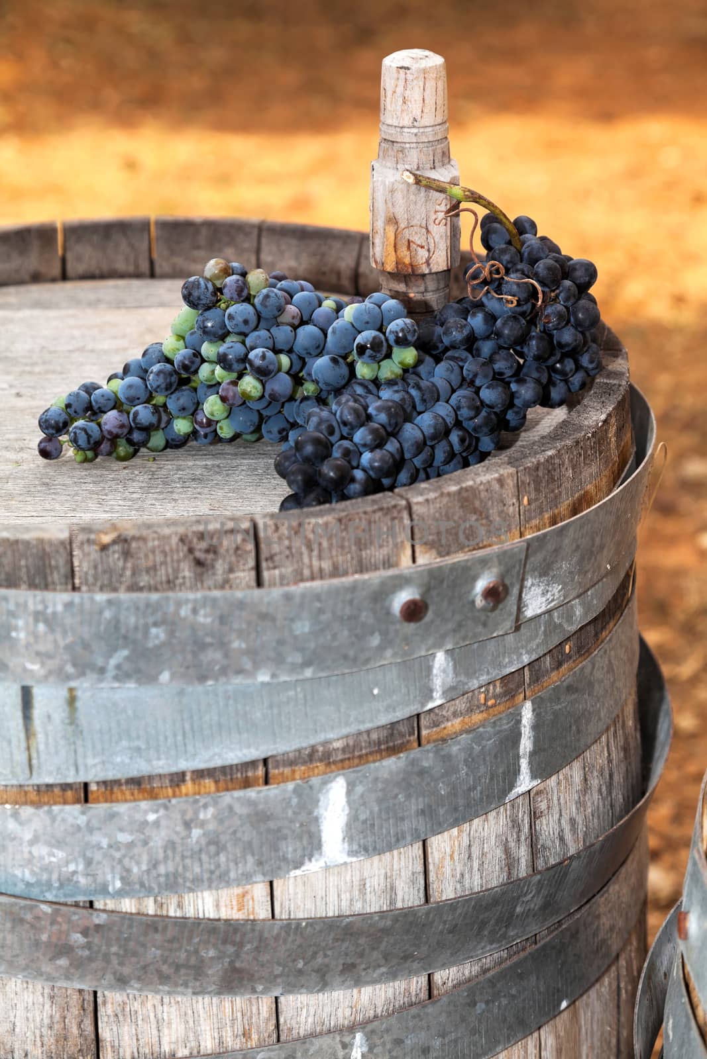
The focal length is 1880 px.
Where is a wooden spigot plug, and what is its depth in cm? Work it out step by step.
Position in the image: (403, 202)
Edge pixels: (413, 47), (415, 315)
Apparent size = √((415 - 413)² + (315 - 47)²) = 268 px
True size ≈ 16.9 cm
Depth = focal length × true size / apparent size = 1880 × 16.9 / 268 = 118.6 cm
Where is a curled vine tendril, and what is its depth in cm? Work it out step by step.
Position in the image: (486, 268)
Edge pixels: (445, 210), (514, 307)
Apparent size = √((514 - 445)² + (307 - 210)²) = 119 px
True size ≈ 7.4 cm
Depth = focal length × true size / apparent size = 1880 × 7.4 / 119 = 116.9 cm
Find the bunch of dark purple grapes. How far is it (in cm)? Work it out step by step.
Position in the image: (348, 370)
Edge pixels: (42, 421), (594, 333)
Apparent size = √((594 - 42)² + (421 - 333)²) = 559 px
True size ≈ 34.4 cm
Depth = focal length × true size / apparent size = 1880 × 34.4 / 559 = 115.7 cm
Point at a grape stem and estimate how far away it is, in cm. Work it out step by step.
Position in the image: (466, 198)
Edge pixels: (404, 169), (519, 236)
Apparent size = √((519 - 404)² + (236 - 169)²) = 133 px
True size ≈ 8.3 cm
Depth = focal length × true size / apparent size = 1880 × 8.3 / 133 = 117.3 cm
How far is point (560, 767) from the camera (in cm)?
117.2
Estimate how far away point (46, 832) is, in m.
1.066
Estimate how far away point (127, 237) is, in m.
1.560
